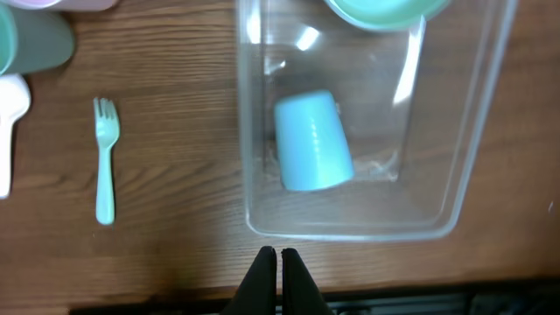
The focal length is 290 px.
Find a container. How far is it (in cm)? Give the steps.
Location: (409, 79)
Edges: (240, 120), (484, 120)
Size in pixels = 484 - 240 = 244 px
Physical size ≈ 27.3 cm
Depth = focal length × physical size / size in pixels = 290 × 27.3 / 244 = 32.4 cm
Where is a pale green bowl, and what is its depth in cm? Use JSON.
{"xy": [381, 16], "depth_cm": 25.0}
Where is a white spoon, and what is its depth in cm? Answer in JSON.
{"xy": [14, 90], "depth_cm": 29.7}
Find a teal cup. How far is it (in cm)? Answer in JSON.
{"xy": [38, 42], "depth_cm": 23.3}
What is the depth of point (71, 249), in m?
0.373
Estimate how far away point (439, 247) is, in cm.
37.2
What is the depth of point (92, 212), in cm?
35.4
